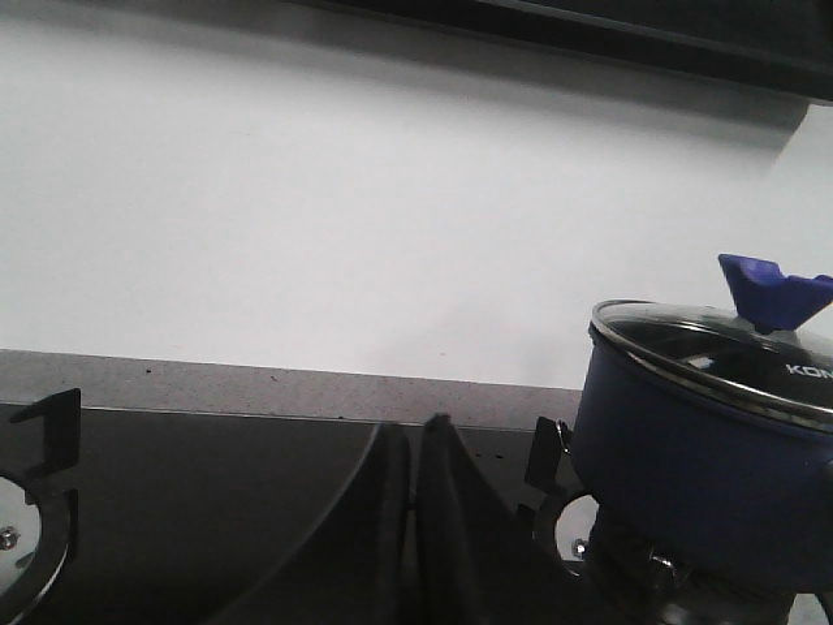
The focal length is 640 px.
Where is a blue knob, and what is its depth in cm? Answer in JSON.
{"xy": [773, 300], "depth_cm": 30.6}
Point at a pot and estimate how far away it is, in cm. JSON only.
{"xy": [704, 432], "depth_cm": 27.8}
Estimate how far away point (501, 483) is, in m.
0.454
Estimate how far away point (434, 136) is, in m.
0.536
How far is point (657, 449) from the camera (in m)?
0.298
